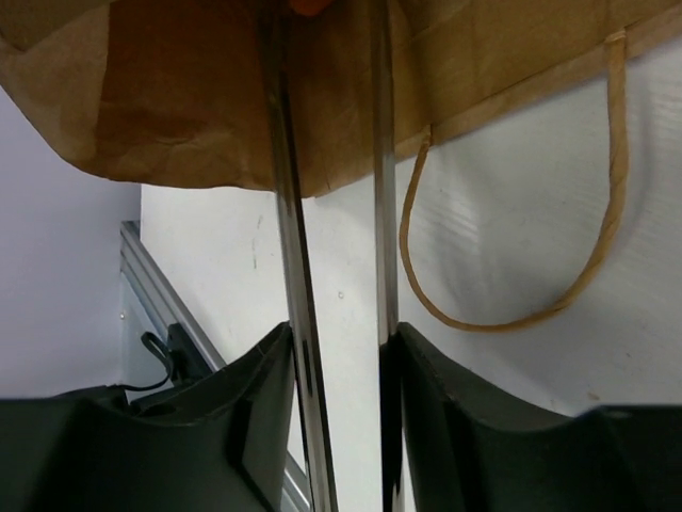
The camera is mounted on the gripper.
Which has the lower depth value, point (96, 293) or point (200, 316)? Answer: Point (200, 316).
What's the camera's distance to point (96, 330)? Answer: 61.4cm.
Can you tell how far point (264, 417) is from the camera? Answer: 8.2cm.
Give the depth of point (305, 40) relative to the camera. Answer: 20.9cm.
